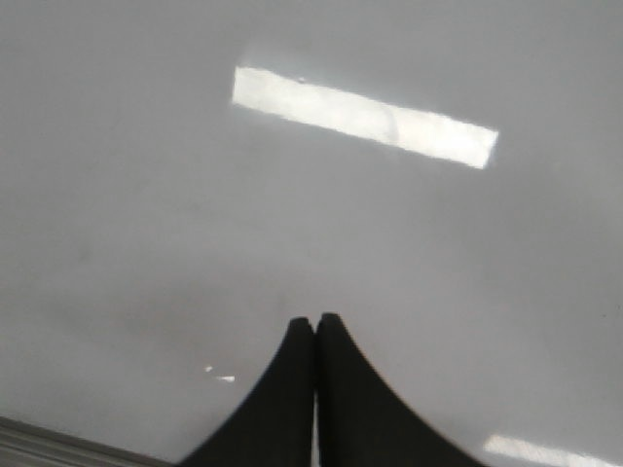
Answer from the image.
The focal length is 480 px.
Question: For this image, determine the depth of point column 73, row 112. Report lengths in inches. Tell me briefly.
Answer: From the lens, point column 73, row 112 is about 8.2in away.

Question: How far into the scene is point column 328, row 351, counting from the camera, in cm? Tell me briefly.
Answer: Along the camera's viewing axis, point column 328, row 351 is 9.4cm out.

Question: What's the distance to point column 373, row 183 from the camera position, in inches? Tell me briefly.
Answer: The depth of point column 373, row 183 is 8.4in.

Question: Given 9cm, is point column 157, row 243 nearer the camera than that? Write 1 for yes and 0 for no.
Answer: 0

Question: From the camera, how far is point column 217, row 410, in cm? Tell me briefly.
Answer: The camera sees point column 217, row 410 at a depth of 19.5cm.

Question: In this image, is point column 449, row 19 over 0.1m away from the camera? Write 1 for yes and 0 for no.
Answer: 1

